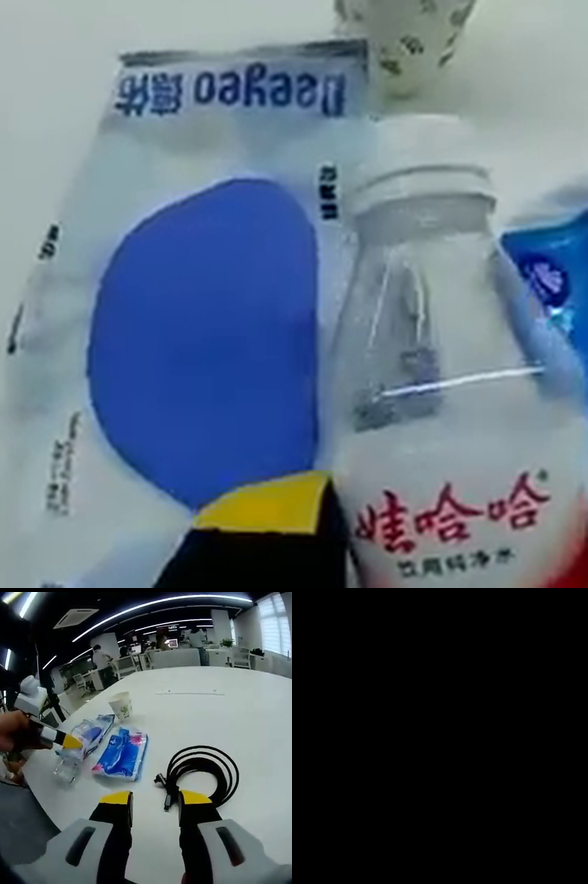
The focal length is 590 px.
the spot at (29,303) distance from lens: 185 mm
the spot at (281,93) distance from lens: 206 mm
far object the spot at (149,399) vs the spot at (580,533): The spot at (149,399)
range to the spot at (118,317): 184 mm
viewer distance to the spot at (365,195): 121 mm
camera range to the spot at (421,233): 112 mm
